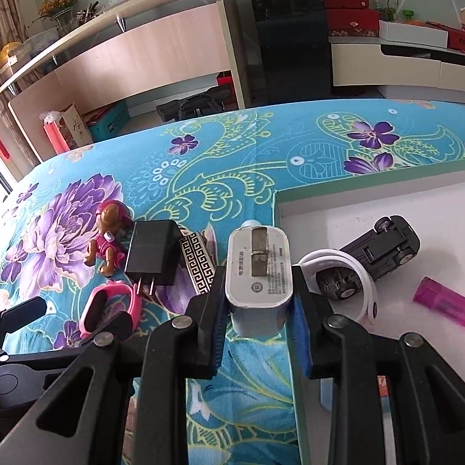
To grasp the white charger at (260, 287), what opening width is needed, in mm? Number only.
27
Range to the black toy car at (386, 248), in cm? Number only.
15.0
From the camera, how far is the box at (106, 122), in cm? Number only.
135.2
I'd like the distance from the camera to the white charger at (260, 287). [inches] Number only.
3.9
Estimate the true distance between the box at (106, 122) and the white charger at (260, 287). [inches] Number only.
65.4
